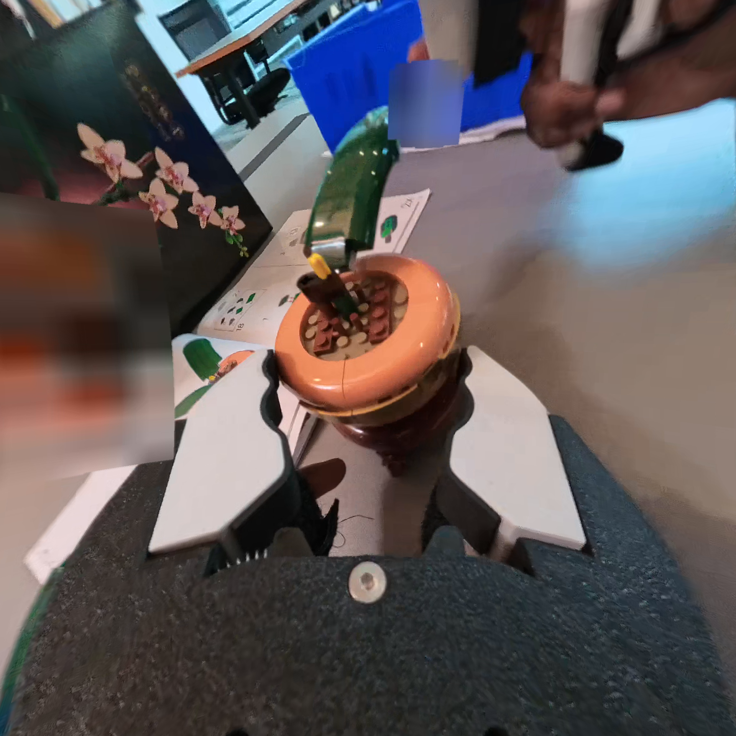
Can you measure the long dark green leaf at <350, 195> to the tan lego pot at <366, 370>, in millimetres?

68 millimetres

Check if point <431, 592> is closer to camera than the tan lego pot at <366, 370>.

Yes

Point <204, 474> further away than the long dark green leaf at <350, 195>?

No

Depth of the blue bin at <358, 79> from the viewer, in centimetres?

31.5 centimetres

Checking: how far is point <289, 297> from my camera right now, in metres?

0.275 metres

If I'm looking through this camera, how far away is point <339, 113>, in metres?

0.352 metres

